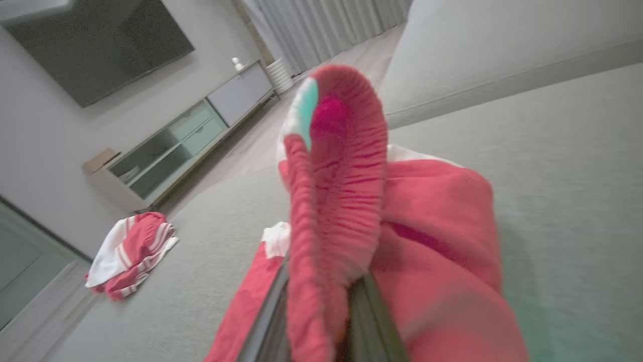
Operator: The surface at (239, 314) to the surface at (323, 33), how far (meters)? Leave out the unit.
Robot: 3.89
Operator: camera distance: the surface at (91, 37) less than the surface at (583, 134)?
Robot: No.
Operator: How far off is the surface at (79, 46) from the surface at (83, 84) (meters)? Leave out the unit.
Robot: 0.28
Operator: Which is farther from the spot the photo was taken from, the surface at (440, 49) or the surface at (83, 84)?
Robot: surface at (83, 84)
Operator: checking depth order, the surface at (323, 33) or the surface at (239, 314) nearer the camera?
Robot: surface at (239, 314)
